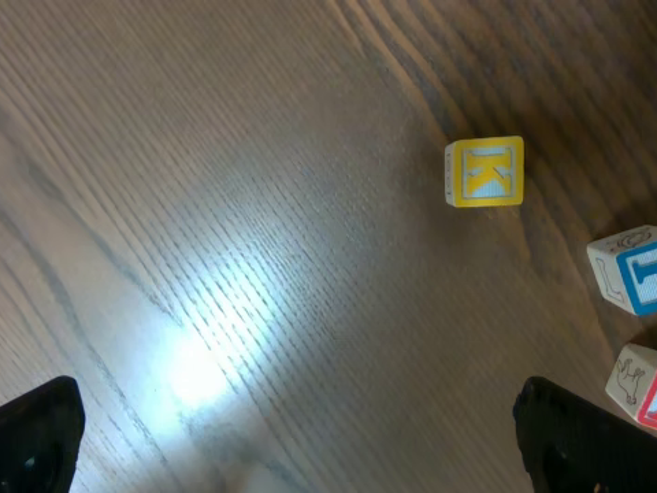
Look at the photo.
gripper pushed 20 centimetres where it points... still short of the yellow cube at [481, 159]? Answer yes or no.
No
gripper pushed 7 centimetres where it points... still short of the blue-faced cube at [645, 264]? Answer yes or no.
Yes
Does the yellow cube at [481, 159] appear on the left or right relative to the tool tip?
Right, that's it.
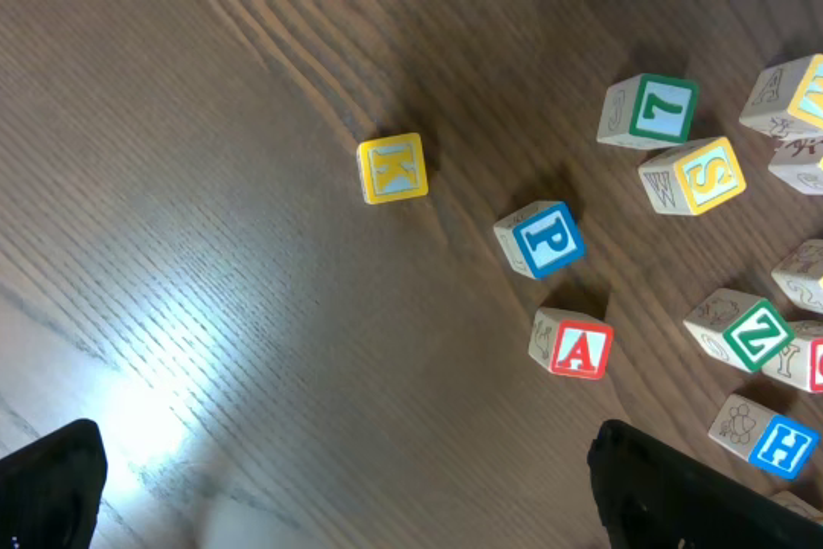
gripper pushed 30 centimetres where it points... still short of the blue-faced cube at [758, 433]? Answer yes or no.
No
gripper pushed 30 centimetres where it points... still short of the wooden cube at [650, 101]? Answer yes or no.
No
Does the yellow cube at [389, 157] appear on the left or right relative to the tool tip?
Right, that's it.
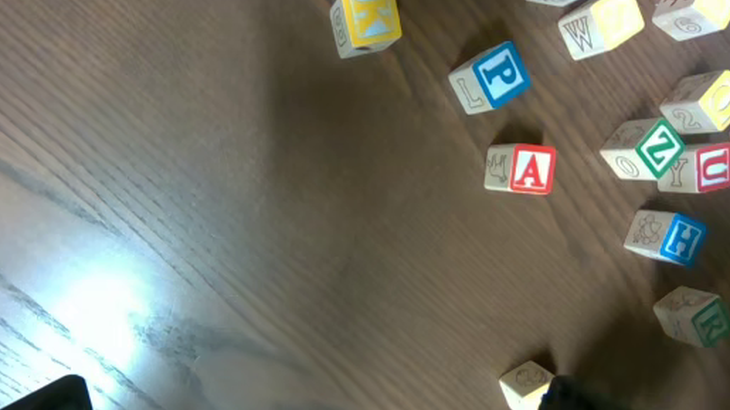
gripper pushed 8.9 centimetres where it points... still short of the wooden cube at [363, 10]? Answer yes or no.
Yes
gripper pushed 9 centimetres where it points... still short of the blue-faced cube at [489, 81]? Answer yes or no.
Yes
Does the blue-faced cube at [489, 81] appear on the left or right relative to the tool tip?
Right, that's it.
